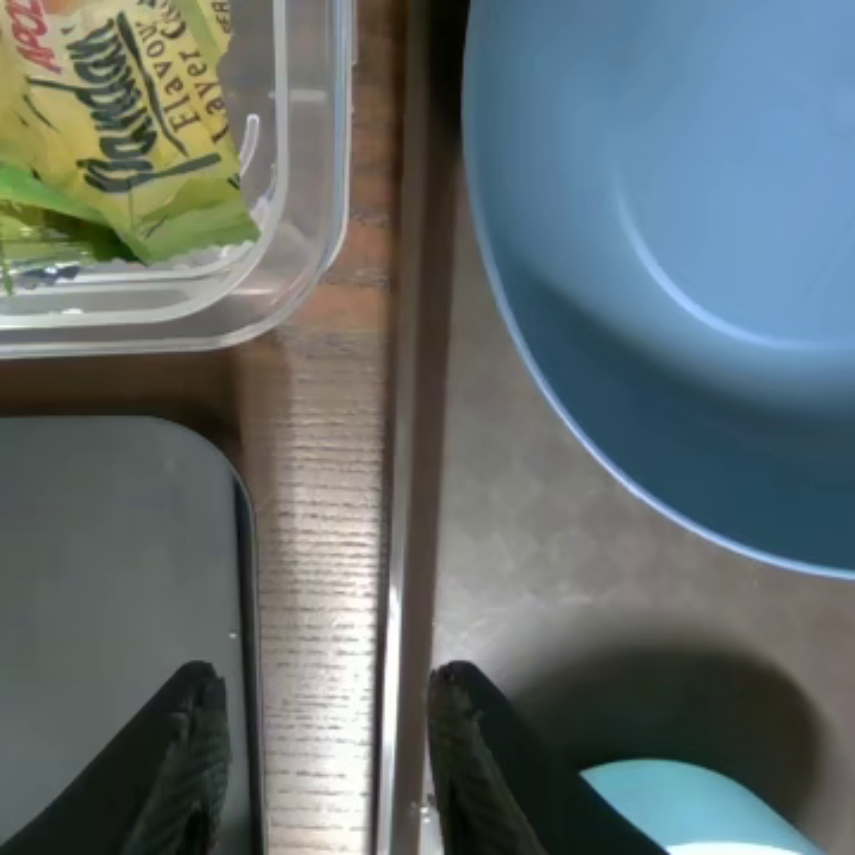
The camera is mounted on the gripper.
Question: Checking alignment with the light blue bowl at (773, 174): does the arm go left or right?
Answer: Right!

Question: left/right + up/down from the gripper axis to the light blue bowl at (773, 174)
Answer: The gripper should go 11.3 centimeters right and 4.5 centimeters up.

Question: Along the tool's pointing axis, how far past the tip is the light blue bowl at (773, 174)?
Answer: The light blue bowl at (773, 174): 12.8 centimeters.

